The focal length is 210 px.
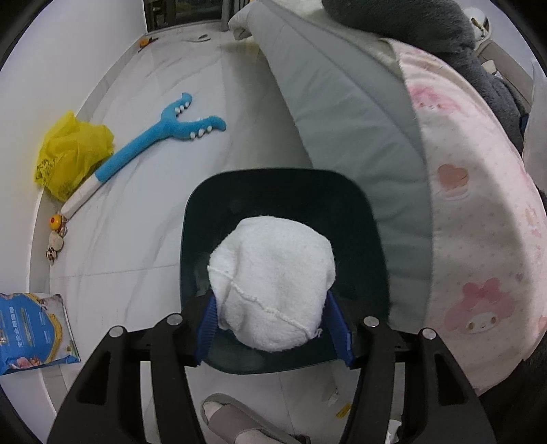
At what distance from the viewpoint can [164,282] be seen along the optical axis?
1.456 ft

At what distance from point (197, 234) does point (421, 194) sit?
24.8cm

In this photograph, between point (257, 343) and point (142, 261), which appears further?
point (142, 261)

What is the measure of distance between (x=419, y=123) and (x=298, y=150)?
0.51 meters

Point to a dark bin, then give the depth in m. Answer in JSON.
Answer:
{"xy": [274, 191], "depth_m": 0.284}

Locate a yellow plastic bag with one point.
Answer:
[74, 154]

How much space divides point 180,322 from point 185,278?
135mm

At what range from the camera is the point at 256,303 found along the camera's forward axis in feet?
0.29

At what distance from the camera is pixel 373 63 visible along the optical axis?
18.4cm

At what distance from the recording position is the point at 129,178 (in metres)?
0.53

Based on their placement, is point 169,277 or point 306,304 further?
point 169,277

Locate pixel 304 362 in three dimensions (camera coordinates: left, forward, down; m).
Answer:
(-0.031, 0.174, 0.133)

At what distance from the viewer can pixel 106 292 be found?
1.325 ft

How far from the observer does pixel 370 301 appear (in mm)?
238

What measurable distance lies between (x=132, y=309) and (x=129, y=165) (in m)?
0.44

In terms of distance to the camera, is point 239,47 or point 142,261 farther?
point 239,47

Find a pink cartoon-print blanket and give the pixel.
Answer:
[479, 239]

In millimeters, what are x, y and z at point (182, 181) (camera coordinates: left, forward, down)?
(253, 546, -128)

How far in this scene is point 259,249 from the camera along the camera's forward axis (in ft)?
0.32

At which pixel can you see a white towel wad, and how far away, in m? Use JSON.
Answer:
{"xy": [274, 283], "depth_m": 0.089}

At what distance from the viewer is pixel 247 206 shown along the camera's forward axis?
29.9 centimetres
